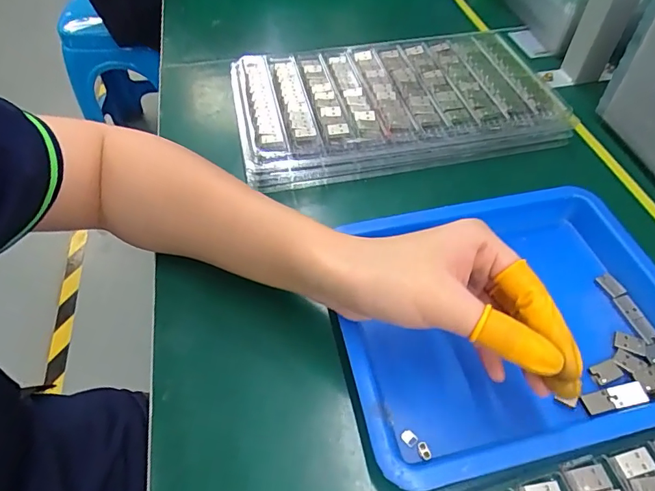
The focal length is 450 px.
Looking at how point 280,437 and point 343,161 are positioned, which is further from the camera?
point 343,161

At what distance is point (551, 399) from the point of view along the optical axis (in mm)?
256

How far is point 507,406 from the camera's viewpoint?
0.259m

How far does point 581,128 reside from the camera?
0.394 meters

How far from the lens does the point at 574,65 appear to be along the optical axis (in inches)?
17.80

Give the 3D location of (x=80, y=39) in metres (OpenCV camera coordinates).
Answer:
(-0.664, -0.555, 1.226)

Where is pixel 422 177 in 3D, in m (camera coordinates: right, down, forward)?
(0.085, -0.061, 0.396)

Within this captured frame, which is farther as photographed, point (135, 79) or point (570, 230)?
point (135, 79)

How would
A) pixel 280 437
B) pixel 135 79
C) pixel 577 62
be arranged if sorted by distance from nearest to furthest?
pixel 280 437 < pixel 577 62 < pixel 135 79

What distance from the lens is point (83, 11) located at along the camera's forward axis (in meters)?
1.480

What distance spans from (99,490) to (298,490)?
0.188 m

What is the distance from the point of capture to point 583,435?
22.6cm

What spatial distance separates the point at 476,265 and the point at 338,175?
183mm

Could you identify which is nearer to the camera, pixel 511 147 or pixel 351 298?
pixel 351 298

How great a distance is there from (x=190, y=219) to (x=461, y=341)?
0.184 m

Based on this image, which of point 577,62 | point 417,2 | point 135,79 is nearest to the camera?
point 577,62

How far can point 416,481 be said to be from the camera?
218mm

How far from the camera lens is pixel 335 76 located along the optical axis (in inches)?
17.42

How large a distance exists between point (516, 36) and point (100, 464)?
614 millimetres

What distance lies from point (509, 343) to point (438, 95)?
27.8 centimetres

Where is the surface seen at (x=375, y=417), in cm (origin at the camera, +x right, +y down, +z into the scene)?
(2.6, 9.2, 23.6)

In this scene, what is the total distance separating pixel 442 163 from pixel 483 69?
124 millimetres

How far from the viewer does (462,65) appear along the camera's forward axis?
440 millimetres
